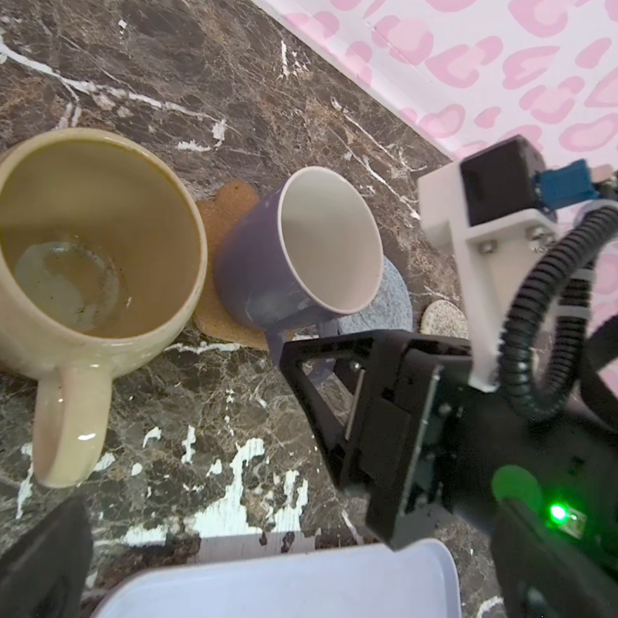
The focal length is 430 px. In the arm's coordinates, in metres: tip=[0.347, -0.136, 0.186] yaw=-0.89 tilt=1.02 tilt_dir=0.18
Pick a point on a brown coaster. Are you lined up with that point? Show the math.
Brown coaster: at (233, 201)
Going straight down, the gripper lands at: (72, 488)
Offset right in the image: about 0.080 m
Offset up in the image: about 0.185 m
Image right, in the arm's axes = (cos(yaw), sin(yaw)) = (cos(-0.89), sin(-0.89)) = (0.629, -0.777)
Image up, in the arm's axes = (-sin(yaw), cos(yaw)) = (0.777, 0.629)
Move = offset right * image right + offset up * image up = 0.080 * (0.629, -0.777) + 0.185 * (0.777, 0.629) = (0.194, 0.054) m
Goal = tip + move = (0.347, -0.136) + (0.194, 0.054) = (0.541, -0.082) m
Distance to move = sqrt(0.194^2 + 0.054^2) = 0.201 m
Lined up (within 0.02 m)? 0.201 >= 0.02, so no
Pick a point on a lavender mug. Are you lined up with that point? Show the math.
Lavender mug: at (267, 261)
Going straight down, the gripper lands at: (72, 488)
Offset right in the image: about 0.066 m
Offset up in the image: about 0.111 m
Image right, in the arm's axes = (cos(yaw), sin(yaw)) = (cos(-0.89), sin(-0.89)) = (0.629, -0.777)
Image up, in the arm's axes = (-sin(yaw), cos(yaw)) = (0.777, 0.629)
Move = offset right * image right + offset up * image up = 0.066 * (0.629, -0.777) + 0.111 * (0.777, 0.629) = (0.128, 0.019) m
Goal = tip + move = (0.347, -0.136) + (0.128, 0.019) = (0.475, -0.117) m
Distance to move = sqrt(0.128^2 + 0.019^2) = 0.129 m
Lined up (within 0.02 m)? 0.129 >= 0.02, so no
